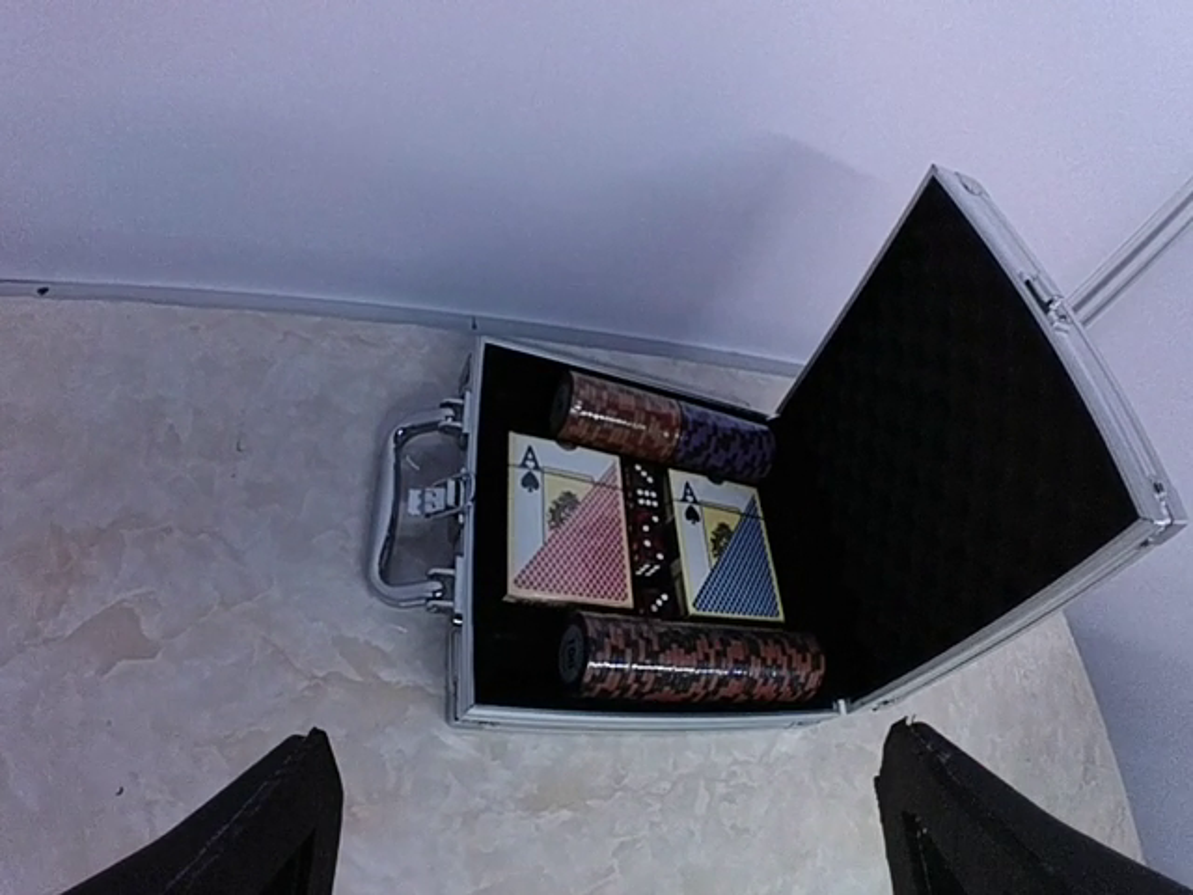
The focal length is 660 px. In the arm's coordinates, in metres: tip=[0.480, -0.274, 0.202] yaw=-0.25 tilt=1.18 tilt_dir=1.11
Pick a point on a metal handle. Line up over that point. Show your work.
Metal handle: pixel (403, 595)
Going straight down, the gripper lands at: (399, 841)
Error right in the picture ~ -0.013 m
Error up in the picture ~ 0.102 m
Picture right, in the arm's axes = (cos(yaw), sin(yaw)) = (cos(-0.25), sin(-0.25)) = (0.969, -0.247)
Picture up, in the arm's axes = (-sin(yaw), cos(yaw)) = (0.247, 0.969)
Move = error right * picture right + error up * picture up = -0.013 * (0.969, -0.247) + 0.102 * (0.247, 0.969) = (0.013, 0.102) m
New position = tip + move = (0.480, -0.274) + (0.013, 0.102) = (0.493, -0.172) m
Distance to move = sqrt(0.013**2 + 0.102**2) = 0.103 m
Lined up to begin with (within 0.02 m)? 0.103 >= 0.02, so no
